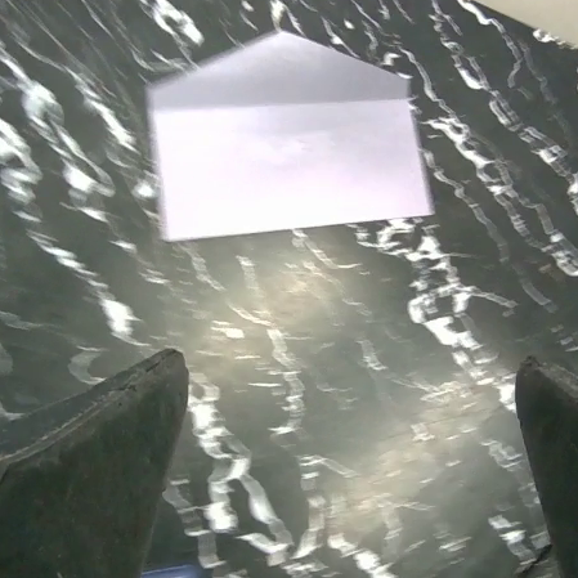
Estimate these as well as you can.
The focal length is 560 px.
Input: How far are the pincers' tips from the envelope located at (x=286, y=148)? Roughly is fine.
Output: 35 centimetres
